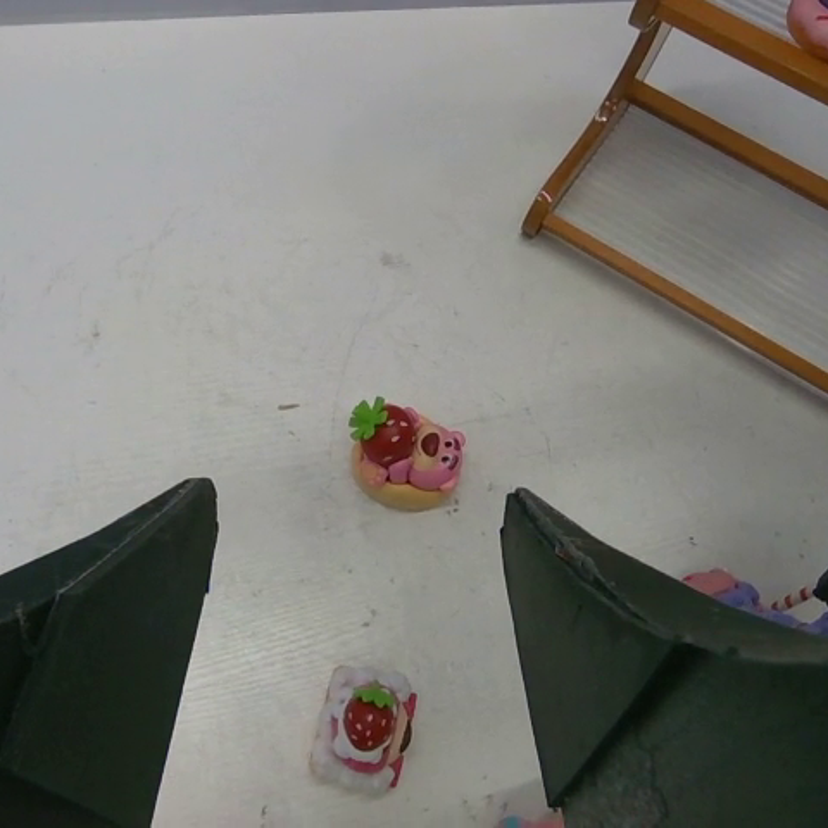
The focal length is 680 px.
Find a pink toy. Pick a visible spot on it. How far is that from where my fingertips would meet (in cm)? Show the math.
Where the fingertips would meet: at (356, 499), depth ~ 14.9 cm
Pink toy: at (366, 723), depth ~ 26.9 cm
Ahead = object depth - fingertip depth = 26.9 - 14.9 = 12.0 cm
Right of the fingertips ~ 0.0 cm
Down from the fingertips ~ 10.3 cm
Distance = sqrt(ahead**2 + right**2 + down**2) = sqrt(12.0**2 + 0.0**2 + 10.3**2) = 15.8 cm
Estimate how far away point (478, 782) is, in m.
0.328
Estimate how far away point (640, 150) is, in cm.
52.6
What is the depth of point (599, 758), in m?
0.085
